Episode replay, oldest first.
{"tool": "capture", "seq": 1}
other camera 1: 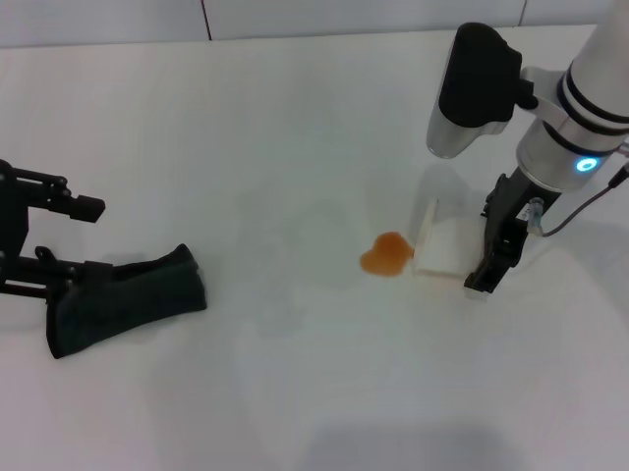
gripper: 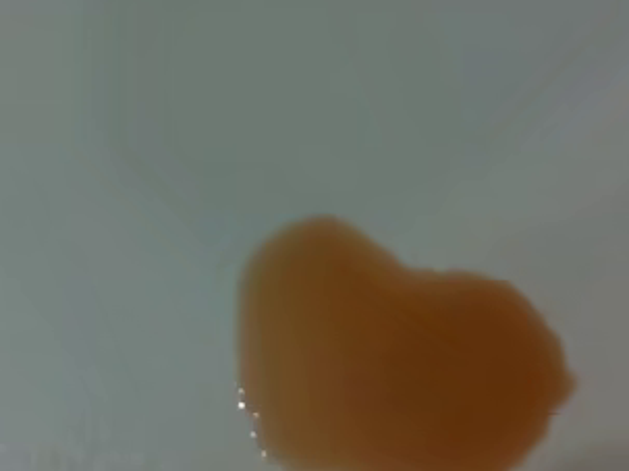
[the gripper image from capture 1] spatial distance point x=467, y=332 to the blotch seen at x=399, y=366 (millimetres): 13
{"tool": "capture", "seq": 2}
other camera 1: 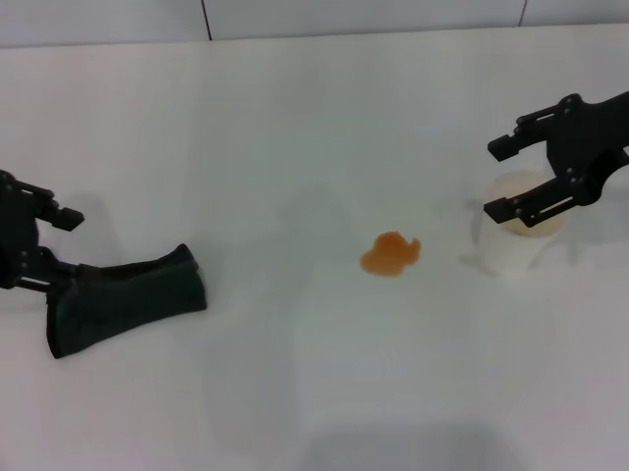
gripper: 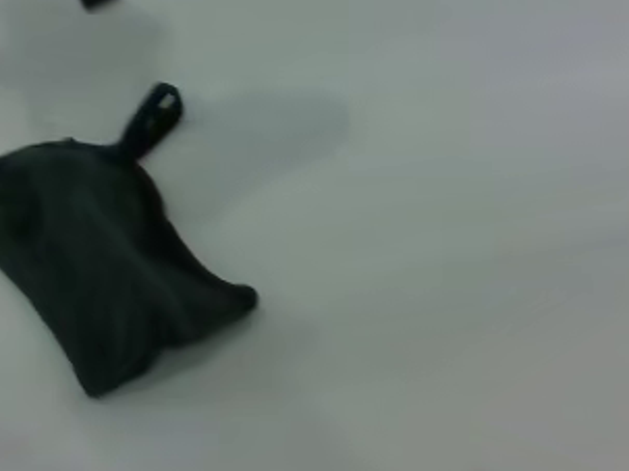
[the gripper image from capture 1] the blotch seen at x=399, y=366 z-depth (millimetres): 217
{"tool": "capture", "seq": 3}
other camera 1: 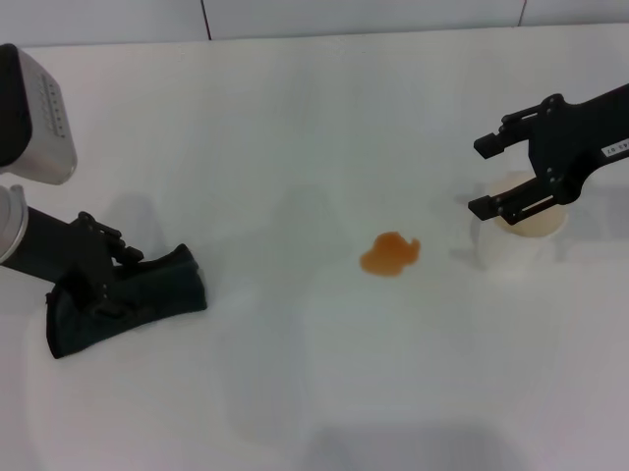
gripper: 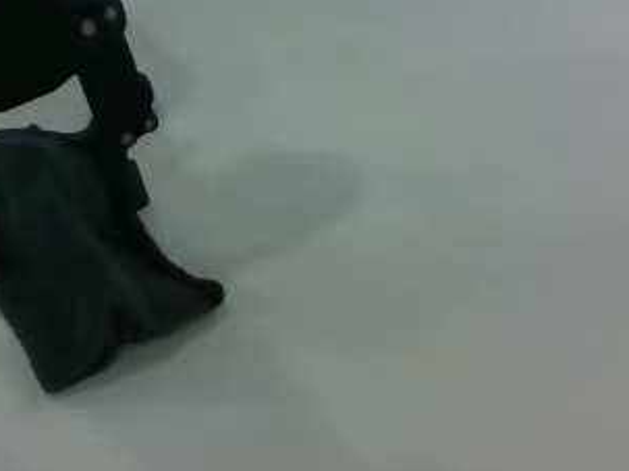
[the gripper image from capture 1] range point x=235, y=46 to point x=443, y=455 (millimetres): 82
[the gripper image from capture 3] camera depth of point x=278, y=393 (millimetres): 426
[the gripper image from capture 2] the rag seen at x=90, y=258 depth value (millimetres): 466
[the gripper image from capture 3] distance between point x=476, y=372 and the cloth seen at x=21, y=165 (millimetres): 189
